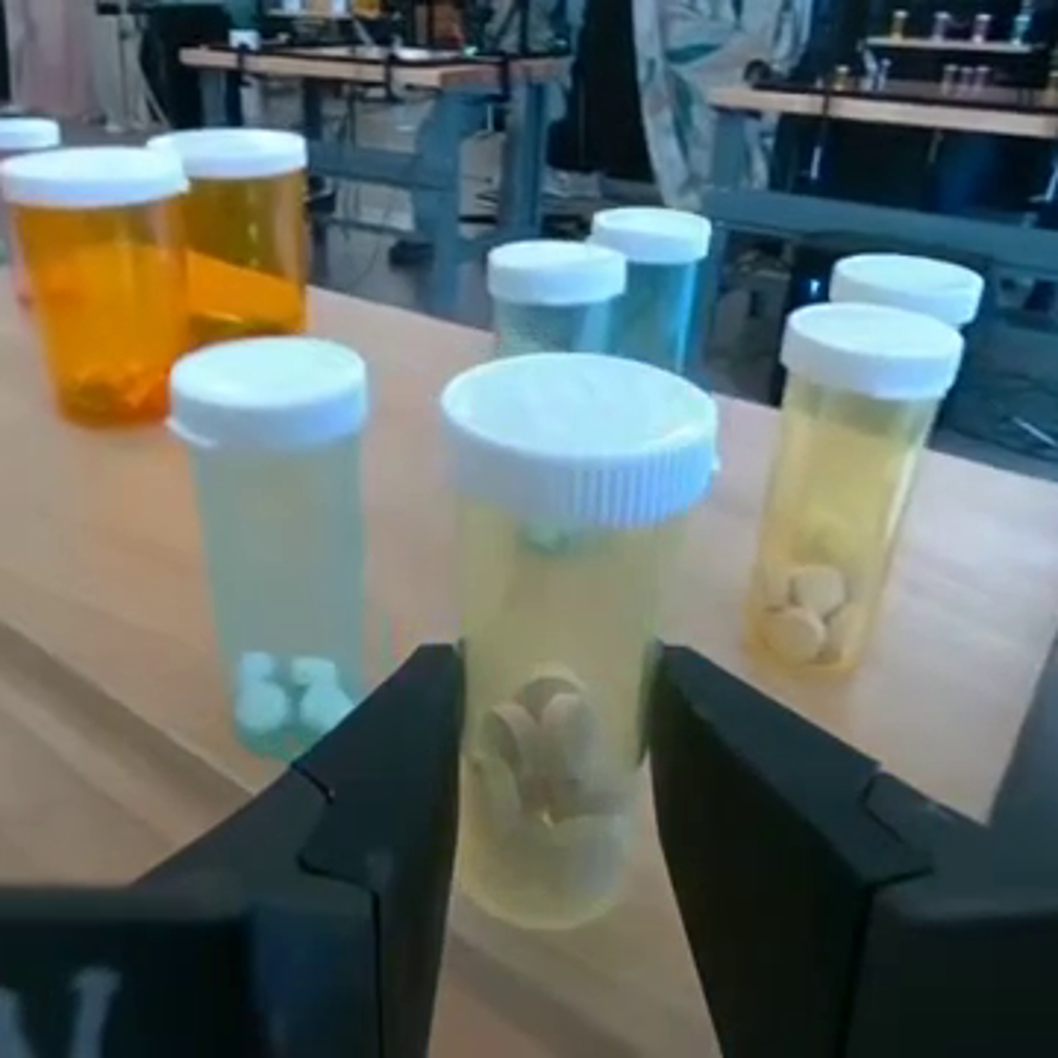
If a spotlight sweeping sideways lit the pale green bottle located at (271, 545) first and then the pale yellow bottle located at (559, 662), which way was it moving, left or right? right
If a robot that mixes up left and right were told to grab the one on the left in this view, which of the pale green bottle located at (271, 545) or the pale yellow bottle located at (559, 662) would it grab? the pale yellow bottle
